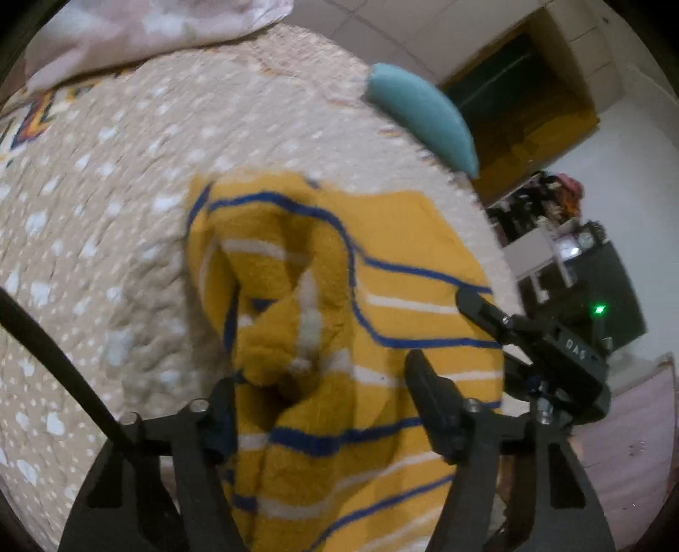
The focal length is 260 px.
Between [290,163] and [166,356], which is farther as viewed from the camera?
[290,163]

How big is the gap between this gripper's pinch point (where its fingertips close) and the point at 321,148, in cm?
25.6

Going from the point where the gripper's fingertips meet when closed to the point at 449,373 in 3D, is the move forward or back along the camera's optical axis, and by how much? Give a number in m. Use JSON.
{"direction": "forward", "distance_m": 0.023}

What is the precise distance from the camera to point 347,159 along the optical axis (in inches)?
12.35

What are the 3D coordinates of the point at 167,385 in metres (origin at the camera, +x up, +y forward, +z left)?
(-0.049, 0.102, 0.082)

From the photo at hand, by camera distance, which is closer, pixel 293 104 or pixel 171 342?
pixel 171 342

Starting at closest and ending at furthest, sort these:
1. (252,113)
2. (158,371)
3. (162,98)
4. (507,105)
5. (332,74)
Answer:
(158,371), (162,98), (252,113), (332,74), (507,105)

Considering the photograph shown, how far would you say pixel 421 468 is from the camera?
0.12 metres

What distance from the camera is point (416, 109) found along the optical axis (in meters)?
0.55

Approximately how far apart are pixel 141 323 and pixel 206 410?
7.0cm

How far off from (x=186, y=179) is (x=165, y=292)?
0.289 feet

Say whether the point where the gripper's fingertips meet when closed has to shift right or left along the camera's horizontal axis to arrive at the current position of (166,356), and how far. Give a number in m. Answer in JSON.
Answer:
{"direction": "left", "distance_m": 0.085}

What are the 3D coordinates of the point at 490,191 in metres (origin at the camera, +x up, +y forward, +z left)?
(0.967, 2.224, -1.588)

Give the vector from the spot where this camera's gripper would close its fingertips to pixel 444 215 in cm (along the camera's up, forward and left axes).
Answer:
(16.7, 31.6, -20.2)

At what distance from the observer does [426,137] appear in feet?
1.99

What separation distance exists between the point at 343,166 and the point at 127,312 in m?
0.28

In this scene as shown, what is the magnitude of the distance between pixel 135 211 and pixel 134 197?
12 mm

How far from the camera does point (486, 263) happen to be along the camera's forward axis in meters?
0.50

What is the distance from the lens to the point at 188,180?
0.513 feet

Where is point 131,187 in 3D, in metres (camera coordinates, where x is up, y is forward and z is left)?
(0.065, 0.124, 0.135)

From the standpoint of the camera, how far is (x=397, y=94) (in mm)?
531

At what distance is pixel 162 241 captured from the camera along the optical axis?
5.09 inches

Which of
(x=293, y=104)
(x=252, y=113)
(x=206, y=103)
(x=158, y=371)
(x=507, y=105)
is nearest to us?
(x=158, y=371)

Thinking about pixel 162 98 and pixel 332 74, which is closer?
pixel 162 98

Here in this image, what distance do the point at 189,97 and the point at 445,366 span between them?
339 mm

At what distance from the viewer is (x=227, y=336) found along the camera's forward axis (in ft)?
0.34

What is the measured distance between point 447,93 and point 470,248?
9.130 feet
